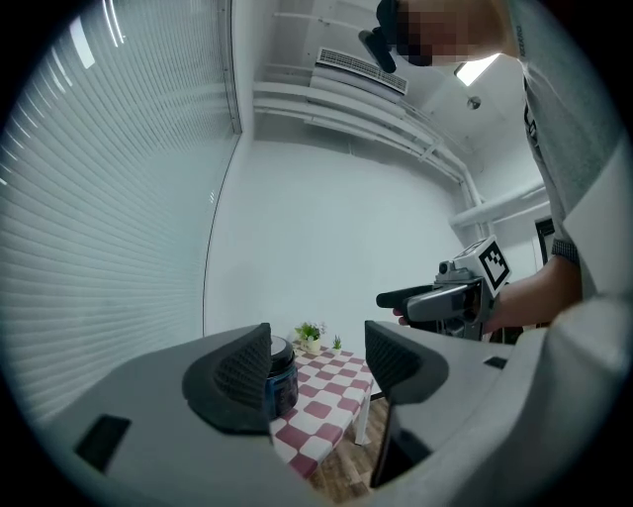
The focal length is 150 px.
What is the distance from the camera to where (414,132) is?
1.20 m

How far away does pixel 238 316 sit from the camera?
949 mm

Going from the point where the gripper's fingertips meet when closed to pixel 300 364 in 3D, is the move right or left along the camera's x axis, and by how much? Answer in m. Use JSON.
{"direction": "left", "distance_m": 0.097}

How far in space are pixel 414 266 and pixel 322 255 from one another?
40.21 inches

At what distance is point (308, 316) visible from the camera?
3.505ft

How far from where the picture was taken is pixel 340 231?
4.186ft

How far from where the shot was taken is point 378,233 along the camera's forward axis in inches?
53.99

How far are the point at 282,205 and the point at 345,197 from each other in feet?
1.97

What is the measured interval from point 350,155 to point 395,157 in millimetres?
755

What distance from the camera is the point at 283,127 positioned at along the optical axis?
1398mm

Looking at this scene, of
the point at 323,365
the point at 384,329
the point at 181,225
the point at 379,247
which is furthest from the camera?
the point at 379,247

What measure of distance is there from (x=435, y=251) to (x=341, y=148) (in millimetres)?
1675

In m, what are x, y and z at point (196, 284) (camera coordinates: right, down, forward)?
(-0.619, 0.174, 0.633)

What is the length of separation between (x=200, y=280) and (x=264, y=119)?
72.75 inches

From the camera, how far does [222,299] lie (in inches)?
36.91

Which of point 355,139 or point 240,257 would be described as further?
point 355,139

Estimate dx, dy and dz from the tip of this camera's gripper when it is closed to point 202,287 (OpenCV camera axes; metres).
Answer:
(-0.638, 0.149, 0.578)

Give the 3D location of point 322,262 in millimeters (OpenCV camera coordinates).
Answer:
(46, 97, 1180)

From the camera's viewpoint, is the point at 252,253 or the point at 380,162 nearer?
the point at 252,253

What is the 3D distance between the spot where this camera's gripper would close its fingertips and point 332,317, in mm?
1110

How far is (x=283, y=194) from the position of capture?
1220 mm

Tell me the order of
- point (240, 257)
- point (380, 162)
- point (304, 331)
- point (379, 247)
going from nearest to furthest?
point (304, 331), point (240, 257), point (379, 247), point (380, 162)

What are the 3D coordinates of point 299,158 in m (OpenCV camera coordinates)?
(-0.178, -0.914, 1.341)

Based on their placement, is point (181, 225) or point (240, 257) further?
point (240, 257)

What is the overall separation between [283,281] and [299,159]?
116.2 centimetres

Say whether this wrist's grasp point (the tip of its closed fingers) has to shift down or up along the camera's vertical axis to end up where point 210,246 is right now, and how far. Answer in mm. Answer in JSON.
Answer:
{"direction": "up", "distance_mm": 81}

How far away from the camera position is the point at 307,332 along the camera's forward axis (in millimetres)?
848
